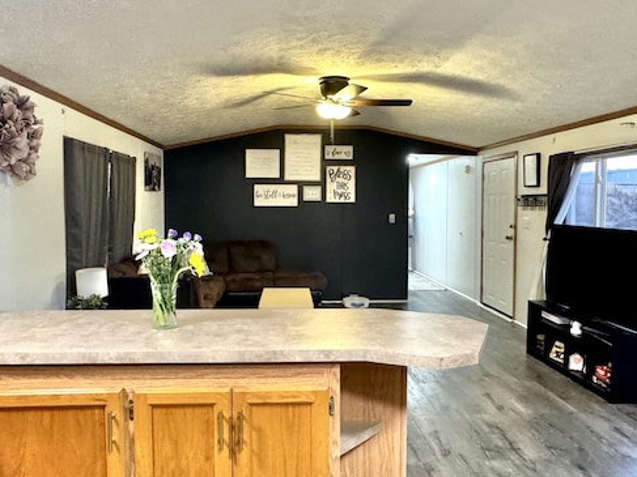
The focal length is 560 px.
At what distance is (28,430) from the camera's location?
180 cm

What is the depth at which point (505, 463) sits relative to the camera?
309cm

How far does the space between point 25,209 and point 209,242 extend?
4184 millimetres

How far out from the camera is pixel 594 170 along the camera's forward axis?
5.14 meters

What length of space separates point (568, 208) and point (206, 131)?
4221 millimetres

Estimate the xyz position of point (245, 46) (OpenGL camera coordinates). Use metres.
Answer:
(-0.45, 1.17, -3.37)

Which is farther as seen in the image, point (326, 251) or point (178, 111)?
point (326, 251)

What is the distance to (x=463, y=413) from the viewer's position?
3.78m

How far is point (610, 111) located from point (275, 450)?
13.7ft

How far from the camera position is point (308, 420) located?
1.85m

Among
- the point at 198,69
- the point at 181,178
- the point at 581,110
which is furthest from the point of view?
the point at 181,178

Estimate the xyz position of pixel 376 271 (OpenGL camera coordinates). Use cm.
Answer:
(81, -46, -791)

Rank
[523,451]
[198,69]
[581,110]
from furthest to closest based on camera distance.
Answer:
[581,110] → [198,69] → [523,451]

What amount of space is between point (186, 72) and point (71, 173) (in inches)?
43.5

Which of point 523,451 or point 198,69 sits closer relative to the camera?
point 523,451

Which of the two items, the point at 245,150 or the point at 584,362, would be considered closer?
the point at 584,362

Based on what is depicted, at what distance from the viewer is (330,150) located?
777cm

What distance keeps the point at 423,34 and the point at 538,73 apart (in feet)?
3.53

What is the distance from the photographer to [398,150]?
7.83 m

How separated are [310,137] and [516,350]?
3947mm

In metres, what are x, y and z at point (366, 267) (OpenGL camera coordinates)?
(0.68, -0.40, -7.90)

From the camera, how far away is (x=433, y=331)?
206 centimetres

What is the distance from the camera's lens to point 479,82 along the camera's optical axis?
14.2ft
